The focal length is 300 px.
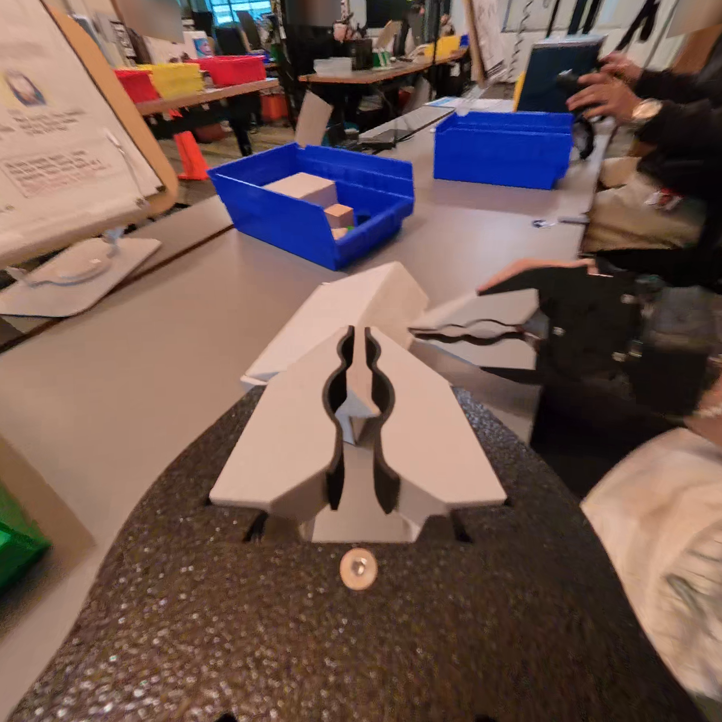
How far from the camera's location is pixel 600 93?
0.697 metres

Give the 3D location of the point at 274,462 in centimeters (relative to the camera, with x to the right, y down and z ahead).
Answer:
(-2.1, 2.4, 7.2)

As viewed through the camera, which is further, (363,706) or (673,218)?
(673,218)

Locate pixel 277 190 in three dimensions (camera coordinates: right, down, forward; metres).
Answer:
(-0.156, -0.319, 0.566)

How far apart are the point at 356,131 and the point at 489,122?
357 mm

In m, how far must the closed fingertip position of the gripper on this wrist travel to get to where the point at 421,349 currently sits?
0.213

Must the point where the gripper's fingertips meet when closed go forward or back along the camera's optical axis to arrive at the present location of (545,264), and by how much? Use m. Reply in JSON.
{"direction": "forward", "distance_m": 0.091}

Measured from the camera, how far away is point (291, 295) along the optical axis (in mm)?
436

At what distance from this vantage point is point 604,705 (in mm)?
38

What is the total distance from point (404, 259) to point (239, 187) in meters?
0.285

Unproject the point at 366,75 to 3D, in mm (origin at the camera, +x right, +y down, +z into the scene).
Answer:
(45, -2531, 2688)

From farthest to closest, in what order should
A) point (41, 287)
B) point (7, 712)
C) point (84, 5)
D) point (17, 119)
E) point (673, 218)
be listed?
point (84, 5)
point (673, 218)
point (41, 287)
point (17, 119)
point (7, 712)

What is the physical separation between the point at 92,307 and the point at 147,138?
0.840ft

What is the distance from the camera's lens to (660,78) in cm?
82.4

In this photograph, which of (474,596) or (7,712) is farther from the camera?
(7,712)

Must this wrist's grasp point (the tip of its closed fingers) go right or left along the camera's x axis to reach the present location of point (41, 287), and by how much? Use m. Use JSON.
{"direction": "left", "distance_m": 0.498}

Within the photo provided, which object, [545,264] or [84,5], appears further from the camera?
[84,5]

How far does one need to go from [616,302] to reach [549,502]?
0.200 metres

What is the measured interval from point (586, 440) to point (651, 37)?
5803mm

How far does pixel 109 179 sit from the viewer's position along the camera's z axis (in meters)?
0.408

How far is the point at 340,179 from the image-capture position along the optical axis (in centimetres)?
59.2

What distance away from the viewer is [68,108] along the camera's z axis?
0.379 metres

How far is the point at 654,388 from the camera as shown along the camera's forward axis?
0.469ft

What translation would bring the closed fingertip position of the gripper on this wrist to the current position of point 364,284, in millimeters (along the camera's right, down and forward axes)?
(3, -59, 140)

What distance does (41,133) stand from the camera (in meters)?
0.364

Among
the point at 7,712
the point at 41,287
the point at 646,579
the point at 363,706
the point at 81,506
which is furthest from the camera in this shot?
the point at 41,287

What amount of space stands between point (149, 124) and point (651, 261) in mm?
2156
